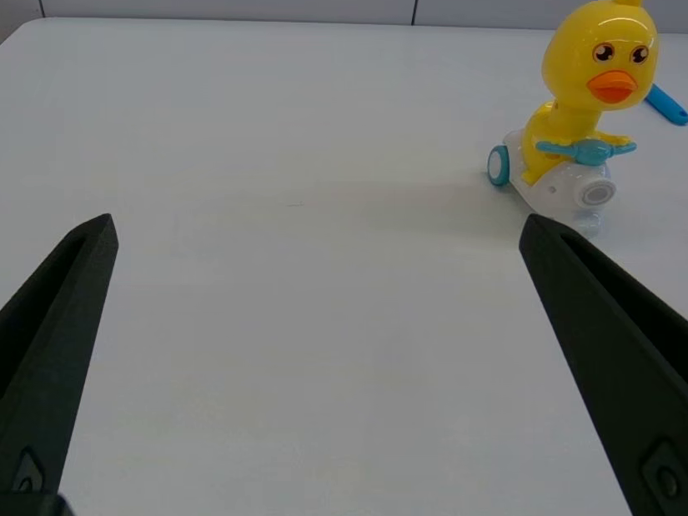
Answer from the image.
Camera distance of the surface at [598, 202]? 12.0 inches or so.
the surface at [291, 333] further from lens than the surface at [417, 40] no
How far is the surface at [239, 156] from where the picture was taken? Approximately 14.5 inches.
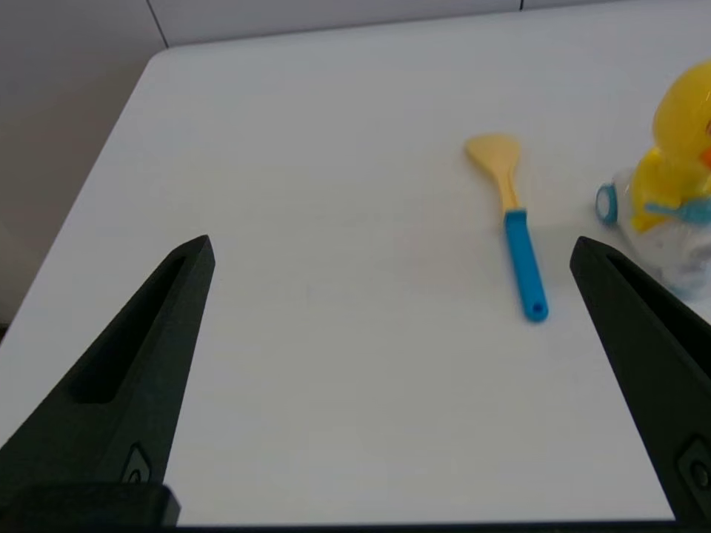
Camera distance of the surface at [150, 143]? 17.5 inches or so.
the surface at [658, 423] further from lens than the surface at [477, 340] no
How far is the surface at [441, 134] from where the picture was taken? Approximately 15.8 inches.
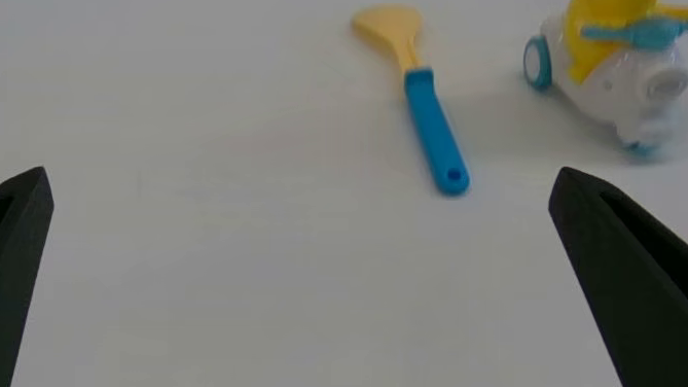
Camera distance of the surface at [529, 173]? 12.1 inches or so.
the surface at [331, 330] further from lens than the surface at [344, 154] no
How far is the surface at [171, 48] from where the picture was taken? Approximately 15.9 inches.
